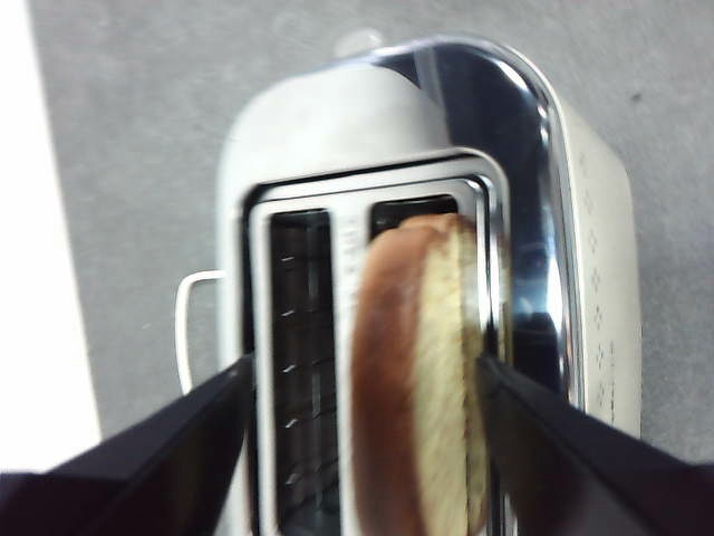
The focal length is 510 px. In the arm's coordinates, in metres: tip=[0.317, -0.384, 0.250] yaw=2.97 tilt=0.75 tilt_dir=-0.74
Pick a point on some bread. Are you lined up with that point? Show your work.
Bread: at (418, 379)
Spot straight below the gripper: (412, 359)
Error right in the picture ≈ 0.001 m
Error up in the picture ≈ -0.006 m
Picture right, in the arm's axes = (cos(yaw), sin(yaw)) = (cos(2.97), sin(2.97)) = (-0.985, 0.171)
Picture up, in the arm's axes = (-sin(yaw), cos(yaw)) = (-0.171, -0.985)
Move = error right × picture right + error up × picture up = 0.001 × (-0.985, 0.171) + (-0.006) × (-0.171, -0.985) = (0.000, 0.006) m
Goal = tip + move = (0.317, -0.384) + (0.000, 0.006) = (0.317, -0.378) m
Distance to move = √(0.000² + 0.006²) = 0.006 m
Lined up (within 0.02 m)? 0.006 < 0.02, so yes
